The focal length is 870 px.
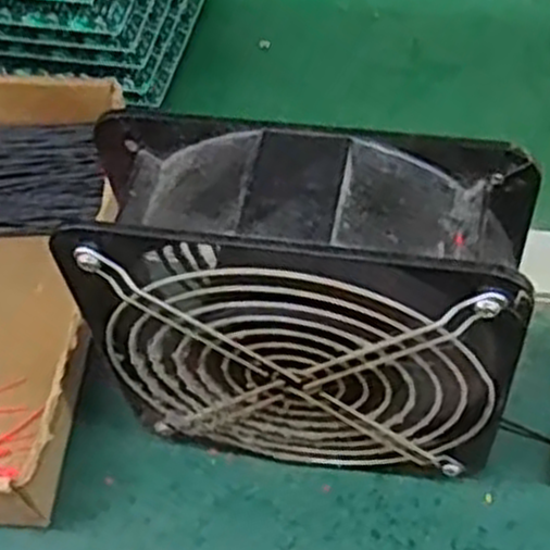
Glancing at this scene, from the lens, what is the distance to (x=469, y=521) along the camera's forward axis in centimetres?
35.3

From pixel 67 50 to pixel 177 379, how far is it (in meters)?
0.244

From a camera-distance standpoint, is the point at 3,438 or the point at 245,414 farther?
the point at 3,438

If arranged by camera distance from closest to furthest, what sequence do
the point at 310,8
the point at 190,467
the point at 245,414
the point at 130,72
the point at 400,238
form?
1. the point at 400,238
2. the point at 245,414
3. the point at 190,467
4. the point at 130,72
5. the point at 310,8

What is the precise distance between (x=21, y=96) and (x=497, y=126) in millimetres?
264

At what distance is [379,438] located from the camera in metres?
0.334

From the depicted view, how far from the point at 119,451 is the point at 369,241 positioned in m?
0.185

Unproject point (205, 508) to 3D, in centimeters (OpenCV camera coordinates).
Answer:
(-3.0, 10.0, 36.6)

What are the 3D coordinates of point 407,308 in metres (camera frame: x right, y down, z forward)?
(0.040, 0.010, 0.261)

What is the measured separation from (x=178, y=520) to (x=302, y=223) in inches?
6.58

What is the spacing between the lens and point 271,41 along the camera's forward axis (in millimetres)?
554

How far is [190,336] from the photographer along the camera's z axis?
302 millimetres

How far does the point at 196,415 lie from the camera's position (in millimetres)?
348

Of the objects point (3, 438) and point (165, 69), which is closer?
point (3, 438)

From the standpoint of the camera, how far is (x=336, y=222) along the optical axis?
0.259 metres

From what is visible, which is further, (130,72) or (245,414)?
(130,72)

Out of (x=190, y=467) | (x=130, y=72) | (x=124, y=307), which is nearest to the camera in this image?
(x=124, y=307)

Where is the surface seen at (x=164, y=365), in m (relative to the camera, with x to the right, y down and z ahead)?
(-0.041, 0.034, 0.322)

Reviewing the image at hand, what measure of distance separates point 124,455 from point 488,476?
0.526 feet

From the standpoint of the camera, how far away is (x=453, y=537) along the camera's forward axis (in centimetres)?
35.0

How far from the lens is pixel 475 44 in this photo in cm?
53.9

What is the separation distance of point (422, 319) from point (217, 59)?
0.324 m

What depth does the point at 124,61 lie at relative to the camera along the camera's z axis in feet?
1.620
